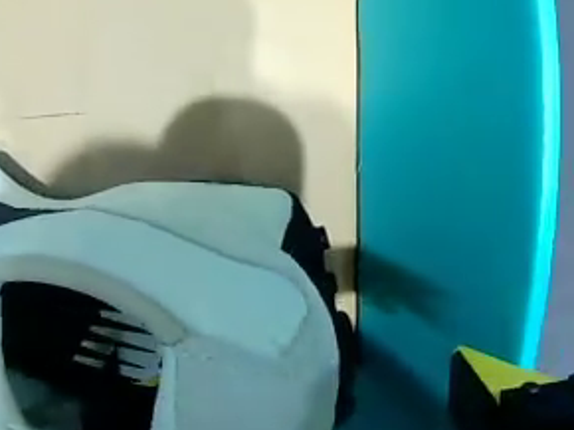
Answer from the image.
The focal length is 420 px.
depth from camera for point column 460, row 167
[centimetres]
around 13.3 centimetres
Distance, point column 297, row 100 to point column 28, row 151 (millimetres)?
around 146 millimetres
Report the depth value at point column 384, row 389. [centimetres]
around 20.3 centimetres
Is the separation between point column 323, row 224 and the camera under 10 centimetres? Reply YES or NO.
NO
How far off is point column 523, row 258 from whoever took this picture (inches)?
around 4.1 inches
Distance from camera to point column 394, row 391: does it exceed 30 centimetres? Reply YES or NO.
NO
